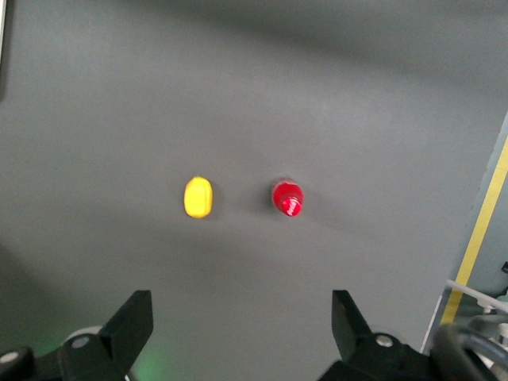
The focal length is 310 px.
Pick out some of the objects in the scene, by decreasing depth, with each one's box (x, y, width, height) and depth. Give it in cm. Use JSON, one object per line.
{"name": "yellow plastic object", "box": [184, 176, 29, 42], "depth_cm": 57.1}
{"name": "red bottle", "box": [271, 178, 33, 39], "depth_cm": 44.1}

